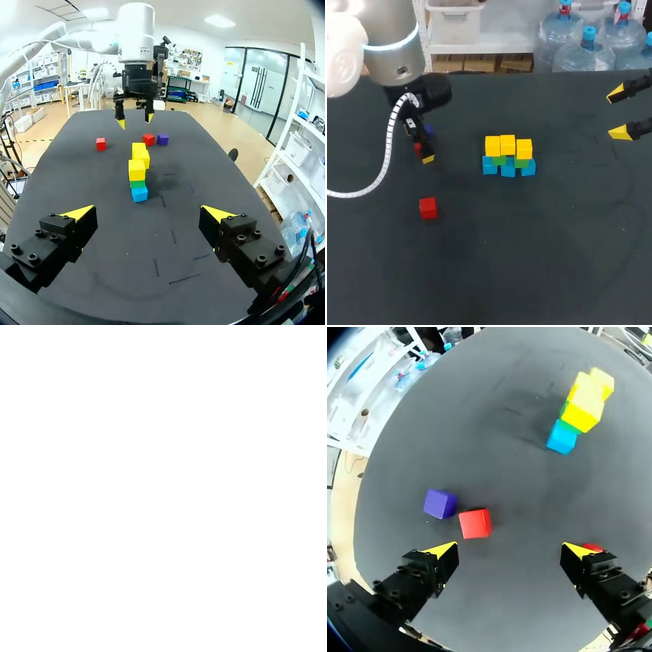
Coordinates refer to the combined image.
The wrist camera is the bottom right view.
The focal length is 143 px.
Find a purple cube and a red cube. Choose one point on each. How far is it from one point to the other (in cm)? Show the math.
Purple cube: at (439, 502), depth: about 15.5 cm
Red cube: at (474, 523), depth: about 15.3 cm
Difference in the image plane: about 5.0 cm
Depth difference = 15.5 - 15.3 = 0.2 cm
Straight-line distance = sqrt(difference in the image plane^2 + depth difference^2) = sqrt(5.0^2 + 0.2^2) = 5.0 cm
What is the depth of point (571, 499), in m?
0.18
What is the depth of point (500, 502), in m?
0.18
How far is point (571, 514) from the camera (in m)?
0.18
